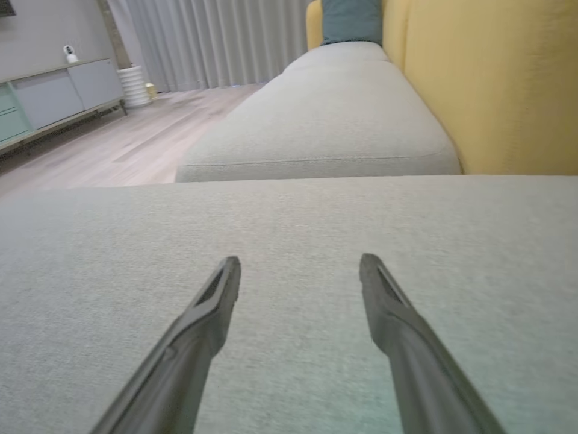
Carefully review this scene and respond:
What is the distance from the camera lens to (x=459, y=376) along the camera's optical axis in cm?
6.0

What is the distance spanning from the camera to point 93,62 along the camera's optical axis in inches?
101.13

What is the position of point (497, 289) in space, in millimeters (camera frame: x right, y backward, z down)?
(132, -180, 45)

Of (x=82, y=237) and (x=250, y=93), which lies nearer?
(x=82, y=237)

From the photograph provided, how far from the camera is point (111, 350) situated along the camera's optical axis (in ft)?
0.594

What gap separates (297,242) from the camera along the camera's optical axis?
0.245m

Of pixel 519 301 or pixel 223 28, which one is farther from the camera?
pixel 223 28

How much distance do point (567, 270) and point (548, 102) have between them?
0.309 m

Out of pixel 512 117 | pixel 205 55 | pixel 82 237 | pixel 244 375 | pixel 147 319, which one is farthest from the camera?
pixel 205 55

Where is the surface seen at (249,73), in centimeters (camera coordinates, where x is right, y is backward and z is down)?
(-45.5, -357.3, -165.6)

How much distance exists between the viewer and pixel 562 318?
0.157 meters

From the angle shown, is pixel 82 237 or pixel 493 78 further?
pixel 493 78

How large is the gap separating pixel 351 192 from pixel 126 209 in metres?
0.265

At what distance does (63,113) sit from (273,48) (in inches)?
85.20

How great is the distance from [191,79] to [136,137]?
186.7cm

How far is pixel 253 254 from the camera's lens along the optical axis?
0.787ft

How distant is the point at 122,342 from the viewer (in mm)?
185

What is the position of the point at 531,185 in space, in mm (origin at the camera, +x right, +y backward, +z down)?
(252, -300, -33)

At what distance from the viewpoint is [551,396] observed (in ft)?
0.411

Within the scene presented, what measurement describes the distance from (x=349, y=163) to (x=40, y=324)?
460 mm

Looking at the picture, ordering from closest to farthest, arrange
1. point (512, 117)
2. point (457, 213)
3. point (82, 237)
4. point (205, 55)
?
point (457, 213) < point (82, 237) < point (512, 117) < point (205, 55)

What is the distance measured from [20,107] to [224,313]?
2.689 metres

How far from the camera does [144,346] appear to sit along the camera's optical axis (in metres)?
0.180
